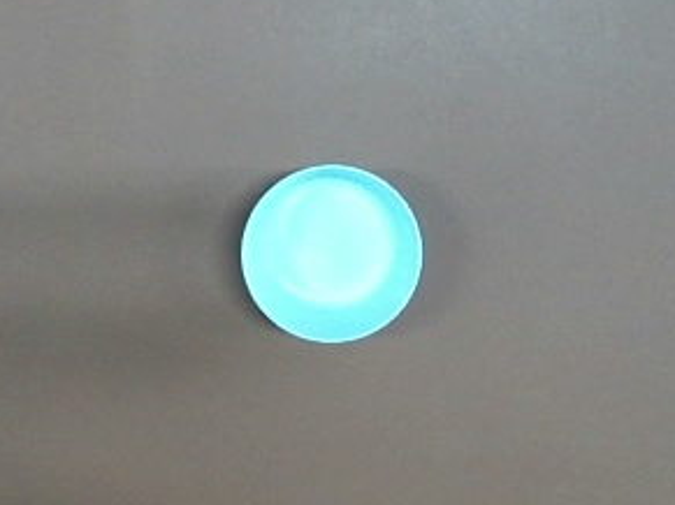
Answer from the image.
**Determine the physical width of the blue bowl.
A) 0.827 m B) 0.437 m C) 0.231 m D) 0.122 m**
D) 0.122 m

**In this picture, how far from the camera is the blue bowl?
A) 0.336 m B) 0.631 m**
B) 0.631 m

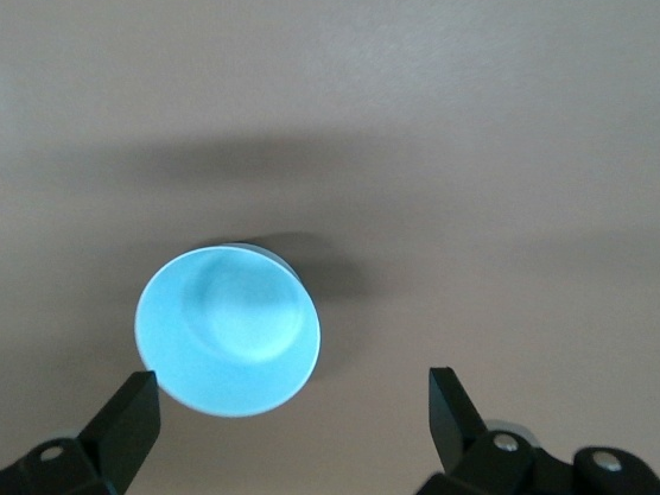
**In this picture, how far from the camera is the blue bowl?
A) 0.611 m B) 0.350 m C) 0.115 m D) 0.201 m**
B) 0.350 m

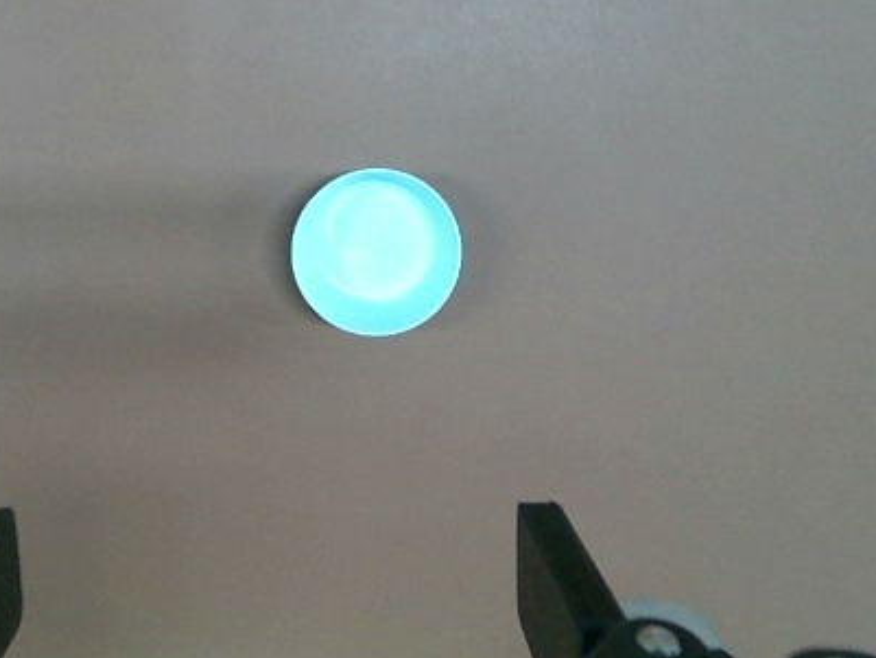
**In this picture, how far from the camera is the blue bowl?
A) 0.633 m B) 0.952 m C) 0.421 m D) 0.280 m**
A) 0.633 m

